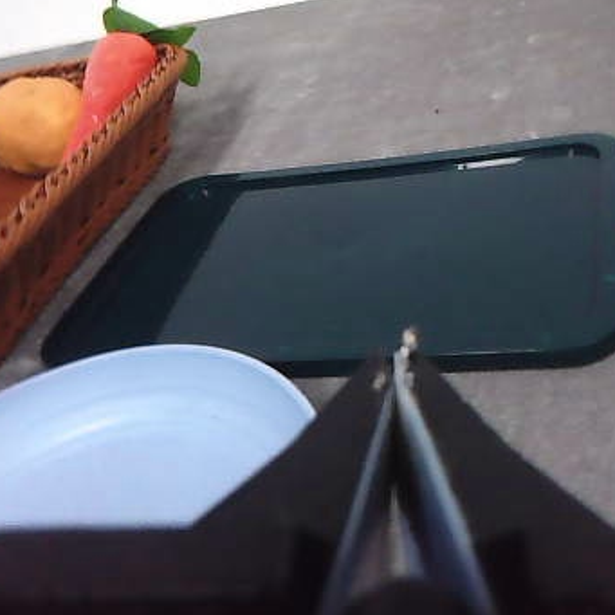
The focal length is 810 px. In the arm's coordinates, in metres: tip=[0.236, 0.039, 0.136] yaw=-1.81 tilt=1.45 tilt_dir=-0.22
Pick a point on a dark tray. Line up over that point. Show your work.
Dark tray: at (399, 257)
Spot straight below the gripper: below the picture
Error right in the picture ≈ -0.022 m
Error up in the picture ≈ 0.230 m
Picture right, in the arm's axes = (cos(yaw), sin(yaw)) = (cos(-1.81), sin(-1.81)) = (-0.237, -0.972)
Picture up, in the arm's axes = (-sin(yaw), cos(yaw)) = (0.972, -0.237)
Move = error right × picture right + error up × picture up = -0.022 × (-0.237, -0.972) + 0.230 × (0.972, -0.237) = (0.229, -0.033) m
New position = tip + move = (0.236, 0.039) + (0.229, -0.033) = (0.465, 0.006) m
Distance to move = √(0.229² + (-0.033)²) = 0.231 m
Lined up before moving (within 0.02 m)? 0.231 ≥ 0.02, so no
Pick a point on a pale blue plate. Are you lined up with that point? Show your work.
Pale blue plate: at (76, 453)
Spot straight below the gripper: below the picture
Error right in the picture ≈ -0.155 m
Error up in the picture ≈ 0.145 m
Picture right, in the arm's axes = (cos(yaw), sin(yaw)) = (cos(-1.81), sin(-1.81)) = (-0.237, -0.972)
Picture up, in the arm's axes = (-sin(yaw), cos(yaw)) = (0.972, -0.237)
Move = error right × picture right + error up × picture up = -0.155 × (-0.237, -0.972) + 0.145 × (0.972, -0.237) = (0.178, 0.116) m
New position = tip + move = (0.236, 0.039) + (0.178, 0.116) = (0.414, 0.155) m
Distance to move = √(0.178² + 0.116²) = 0.212 m
Lined up (within 0.02 m)? 0.212 ≥ 0.02, so no
